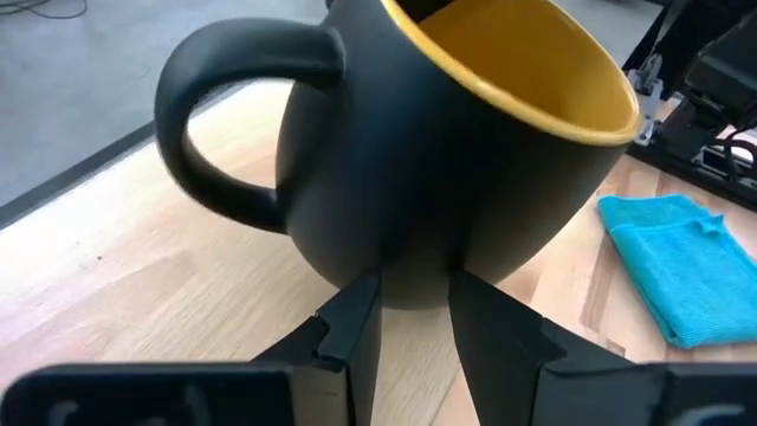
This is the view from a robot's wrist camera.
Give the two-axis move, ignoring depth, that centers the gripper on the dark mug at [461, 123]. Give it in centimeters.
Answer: right: 0.7, then up: 4.6
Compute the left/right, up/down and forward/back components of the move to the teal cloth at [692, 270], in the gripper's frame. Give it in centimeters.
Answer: right: 29.8, then down: 12.3, then forward: 24.1
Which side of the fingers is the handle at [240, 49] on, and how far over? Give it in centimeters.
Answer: left: 4.1
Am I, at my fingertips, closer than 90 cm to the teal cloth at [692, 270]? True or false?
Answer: true
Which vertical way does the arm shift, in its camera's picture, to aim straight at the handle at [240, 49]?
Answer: up
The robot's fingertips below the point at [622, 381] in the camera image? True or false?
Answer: false
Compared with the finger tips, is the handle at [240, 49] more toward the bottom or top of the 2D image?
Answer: top
